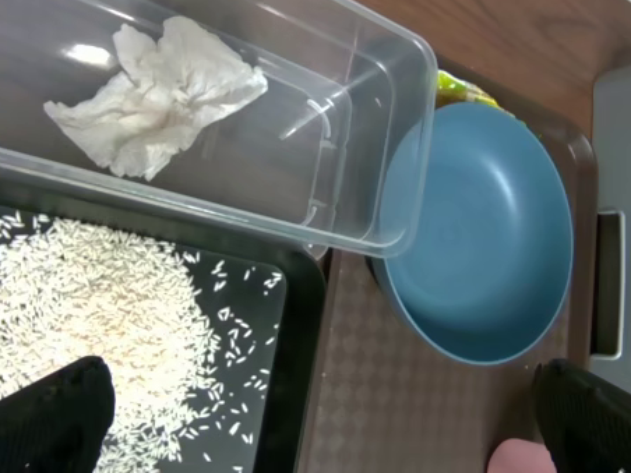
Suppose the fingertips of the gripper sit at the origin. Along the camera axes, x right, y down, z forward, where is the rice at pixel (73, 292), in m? (-0.142, 0.006, 0.163)
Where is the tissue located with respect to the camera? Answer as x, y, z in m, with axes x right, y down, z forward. (-0.083, -0.084, 0.271)
